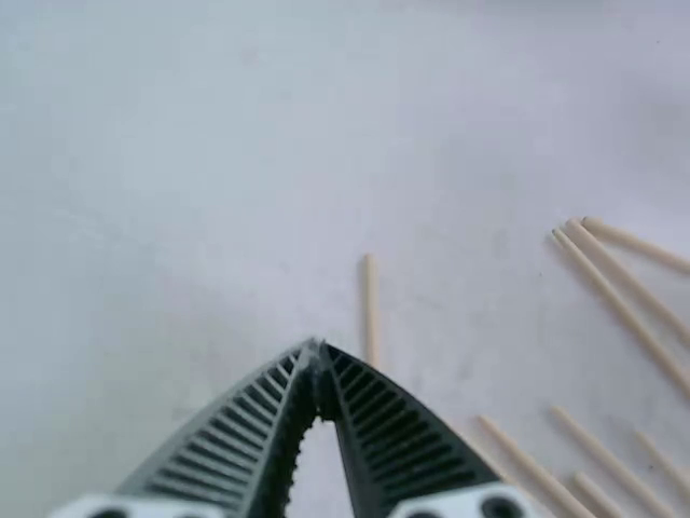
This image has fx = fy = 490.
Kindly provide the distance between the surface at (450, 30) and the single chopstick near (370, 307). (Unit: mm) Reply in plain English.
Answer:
The real-world distance between the surface at (450, 30) and the single chopstick near (370, 307) is approximately 161 mm.
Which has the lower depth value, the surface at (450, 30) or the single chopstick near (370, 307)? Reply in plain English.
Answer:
Of the single chopstick near (370, 307) and the surface at (450, 30), the one nearer the lens is the single chopstick near (370, 307).
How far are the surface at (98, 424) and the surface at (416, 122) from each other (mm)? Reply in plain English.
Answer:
The segment joining the surface at (98, 424) and the surface at (416, 122) has a length of 189 mm.
